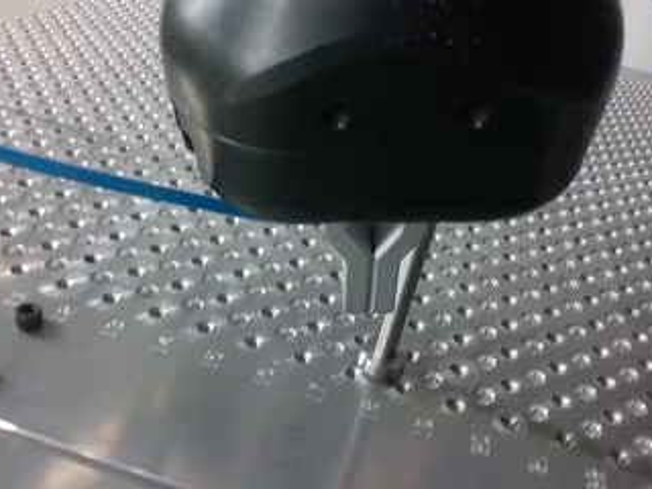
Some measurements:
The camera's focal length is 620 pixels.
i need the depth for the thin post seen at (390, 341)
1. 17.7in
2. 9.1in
2.

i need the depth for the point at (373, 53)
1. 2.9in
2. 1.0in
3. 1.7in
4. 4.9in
1.

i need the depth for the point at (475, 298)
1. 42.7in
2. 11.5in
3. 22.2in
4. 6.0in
2.

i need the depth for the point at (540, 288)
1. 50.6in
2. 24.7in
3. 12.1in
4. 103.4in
3.

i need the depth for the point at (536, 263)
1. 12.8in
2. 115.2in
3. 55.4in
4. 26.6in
1.

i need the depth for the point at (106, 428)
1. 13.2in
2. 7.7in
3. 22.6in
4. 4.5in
2.

